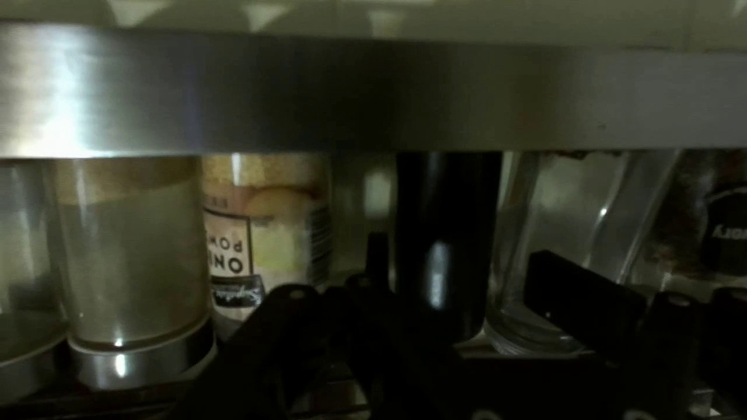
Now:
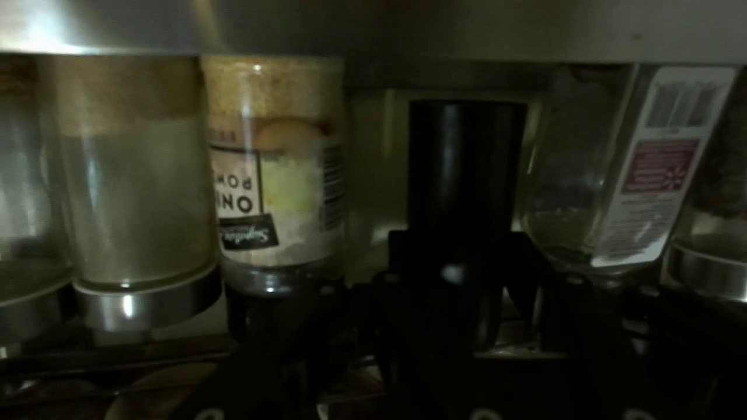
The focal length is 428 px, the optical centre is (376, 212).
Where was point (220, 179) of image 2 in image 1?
[213, 240]
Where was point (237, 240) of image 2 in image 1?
[228, 298]
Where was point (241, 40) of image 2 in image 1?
[232, 140]
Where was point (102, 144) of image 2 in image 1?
[98, 211]
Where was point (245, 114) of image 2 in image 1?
[236, 183]
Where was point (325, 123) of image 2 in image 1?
[313, 189]
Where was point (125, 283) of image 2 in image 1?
[118, 342]
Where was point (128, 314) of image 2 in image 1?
[121, 372]
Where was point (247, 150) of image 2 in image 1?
[238, 216]
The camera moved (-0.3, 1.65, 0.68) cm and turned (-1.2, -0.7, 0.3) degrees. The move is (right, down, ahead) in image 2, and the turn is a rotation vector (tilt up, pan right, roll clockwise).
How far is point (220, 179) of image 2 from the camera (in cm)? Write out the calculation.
In image 1: (213, 240)
Lens distortion: small
With the camera's turn undone = (213, 240) rotated by (1.2, 0.7, -0.3) degrees = (219, 232)
Shift in y = 232 - 179 = 53 px
Pixels from centre = 232 - 212 = 20 px
Depth = (focal length * move down - pixels from centre * move ahead) / shift = (428 * 1.65 - 20 * 0.68) / 53 = (706.2 - 13.6) / 53 = 692.6 / 53 = 13.1 cm
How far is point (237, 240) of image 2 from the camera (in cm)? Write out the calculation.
In image 1: (228, 298)
Lens distortion: small
With the camera's turn undone = (228, 298) rotated by (1.2, 0.7, -0.3) degrees = (235, 289)
Shift in y = 289 - 240 = 49 px
Pixels from centre = 289 - 212 = 77 px
Depth = (focal length * move down - pixels from centre * move ahead) / shift = (428 * 1.65 - 77 * 0.68) / 49 = (706.2 - 52.36) / 49 = 653.84 / 49 = 13.3 cm
